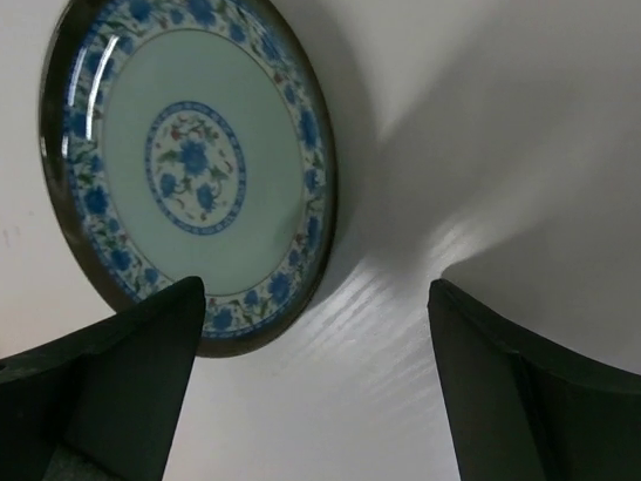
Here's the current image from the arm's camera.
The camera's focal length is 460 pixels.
Estimate how far from the lens pixel (108, 282) is. Round it. Answer in a sentence. Answer: The z-distance from the camera to pixel (108, 282) is 8 inches.
Which object, pixel (533, 387) or pixel (260, 208), has more distance to the camera? Answer in a sentence. Answer: Of pixel (533, 387) and pixel (260, 208), the one with the larger depth is pixel (260, 208).
Pixel (108, 102) vs pixel (525, 453), which is nearer the lens? Answer in a sentence. Answer: Comparing pixel (108, 102) with pixel (525, 453), the nearer to the camera is pixel (525, 453).
